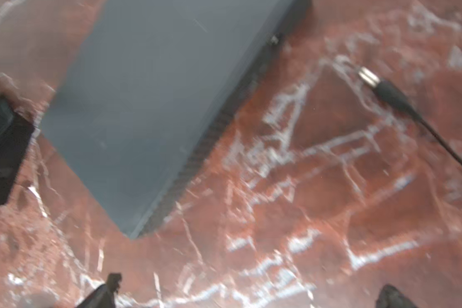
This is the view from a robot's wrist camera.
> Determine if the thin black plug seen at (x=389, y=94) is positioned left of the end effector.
Nope
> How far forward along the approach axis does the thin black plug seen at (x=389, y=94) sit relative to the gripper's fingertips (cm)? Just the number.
6.8
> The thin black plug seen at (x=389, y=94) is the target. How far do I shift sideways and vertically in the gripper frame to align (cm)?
7.3 to the right, then 4.3 up
